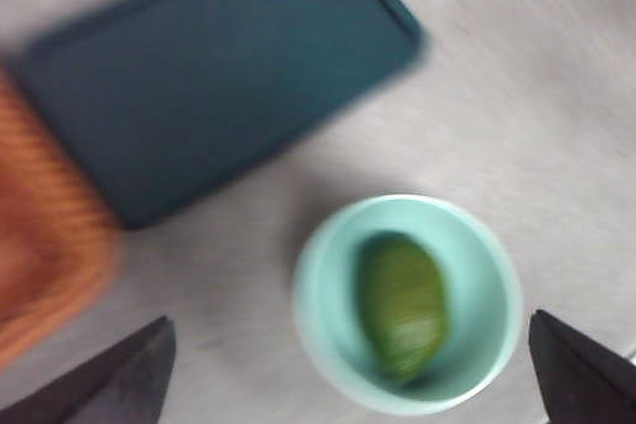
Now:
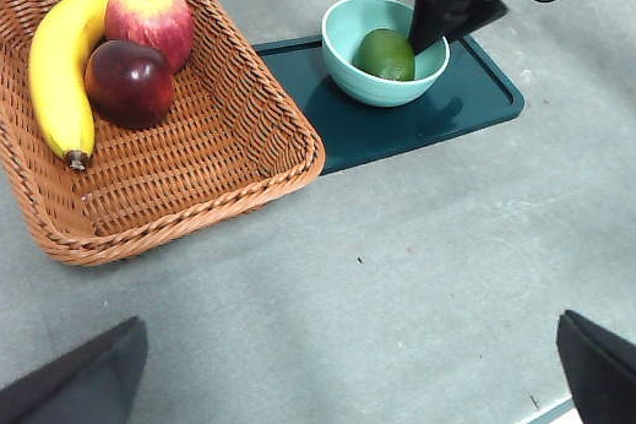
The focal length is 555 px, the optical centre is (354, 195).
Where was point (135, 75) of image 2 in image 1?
out of view
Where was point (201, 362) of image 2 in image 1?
out of view
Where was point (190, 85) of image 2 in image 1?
out of view
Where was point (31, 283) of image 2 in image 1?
out of view
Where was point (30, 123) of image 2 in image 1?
out of view
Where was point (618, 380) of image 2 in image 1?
on the gripper
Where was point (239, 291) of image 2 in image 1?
out of view
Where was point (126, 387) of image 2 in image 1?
on the gripper
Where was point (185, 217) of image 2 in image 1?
out of view
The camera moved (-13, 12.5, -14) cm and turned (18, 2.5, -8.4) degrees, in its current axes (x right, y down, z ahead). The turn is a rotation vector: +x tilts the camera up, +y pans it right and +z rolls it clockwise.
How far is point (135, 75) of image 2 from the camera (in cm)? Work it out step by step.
In image 1: out of view, so can't triangulate
Depth by eye ≈ 40.6 cm
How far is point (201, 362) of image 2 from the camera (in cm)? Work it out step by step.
In image 1: out of view, so can't triangulate
Depth by eye ≈ 35.8 cm
